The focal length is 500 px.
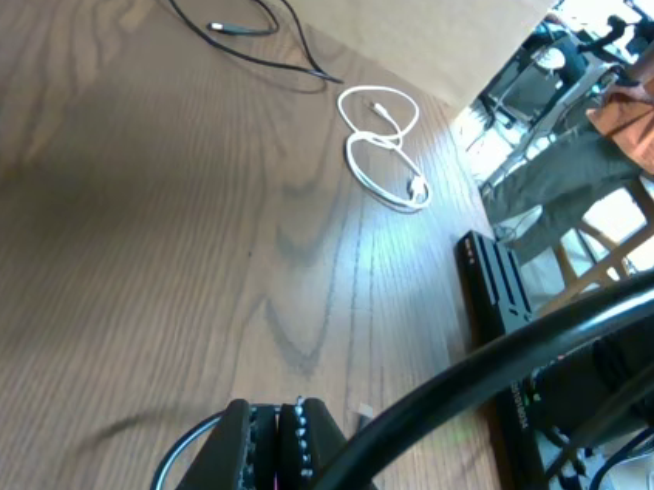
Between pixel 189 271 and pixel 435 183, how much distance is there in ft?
1.220

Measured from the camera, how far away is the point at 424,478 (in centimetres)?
32.6

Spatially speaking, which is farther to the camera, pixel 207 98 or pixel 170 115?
pixel 207 98

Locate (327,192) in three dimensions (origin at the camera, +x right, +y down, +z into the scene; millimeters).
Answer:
(-1, -49, 477)

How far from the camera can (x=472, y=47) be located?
764mm

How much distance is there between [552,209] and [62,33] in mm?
1997

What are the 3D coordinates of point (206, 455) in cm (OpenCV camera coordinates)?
(-1.7, 3.0, 6.9)

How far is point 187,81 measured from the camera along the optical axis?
0.474 m

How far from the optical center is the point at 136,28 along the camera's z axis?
0.486 metres

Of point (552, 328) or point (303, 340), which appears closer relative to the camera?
point (552, 328)

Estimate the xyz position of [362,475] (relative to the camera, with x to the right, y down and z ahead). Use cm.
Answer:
(0.4, 2.9, 6.3)

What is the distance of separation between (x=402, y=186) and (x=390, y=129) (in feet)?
0.378

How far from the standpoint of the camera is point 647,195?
1912 millimetres

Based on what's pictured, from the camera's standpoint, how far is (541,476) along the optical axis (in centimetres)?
34.9

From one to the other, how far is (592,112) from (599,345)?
1675 millimetres

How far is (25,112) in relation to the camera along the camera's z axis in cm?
33.8

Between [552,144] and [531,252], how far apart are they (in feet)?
1.618

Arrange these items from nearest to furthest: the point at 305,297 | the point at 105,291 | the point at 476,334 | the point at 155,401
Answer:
1. the point at 155,401
2. the point at 105,291
3. the point at 305,297
4. the point at 476,334

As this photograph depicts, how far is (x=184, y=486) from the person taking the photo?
6.2 cm

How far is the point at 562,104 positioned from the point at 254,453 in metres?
2.478

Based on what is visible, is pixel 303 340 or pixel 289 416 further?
pixel 303 340

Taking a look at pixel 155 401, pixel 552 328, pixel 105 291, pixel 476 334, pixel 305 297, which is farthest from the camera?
pixel 476 334

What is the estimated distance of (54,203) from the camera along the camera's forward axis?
30.3cm
